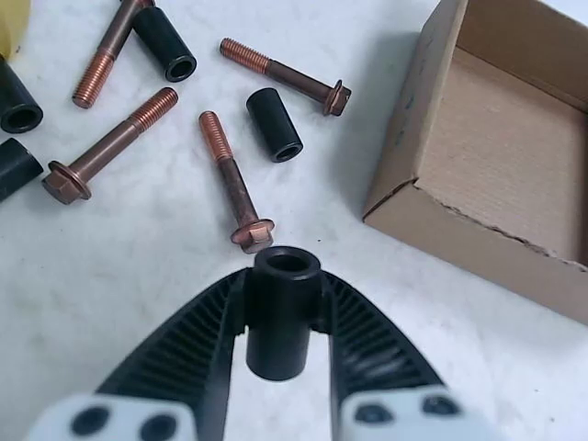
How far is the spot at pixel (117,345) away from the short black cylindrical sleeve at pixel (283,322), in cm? It's about 8.4 centimeters.
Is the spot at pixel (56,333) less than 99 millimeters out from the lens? No.
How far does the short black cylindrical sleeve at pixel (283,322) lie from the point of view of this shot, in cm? 12.2 centimeters, roughly.
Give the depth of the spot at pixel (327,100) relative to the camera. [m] Its depth is about 0.223 meters.
